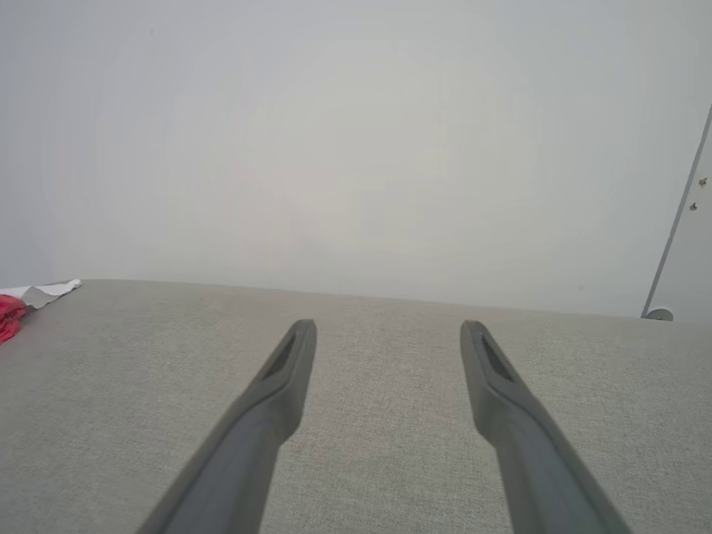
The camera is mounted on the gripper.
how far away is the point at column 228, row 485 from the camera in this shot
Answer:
6.6 cm
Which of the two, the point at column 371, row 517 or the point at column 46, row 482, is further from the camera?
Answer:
The point at column 46, row 482
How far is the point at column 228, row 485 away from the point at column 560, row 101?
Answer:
54.7 cm
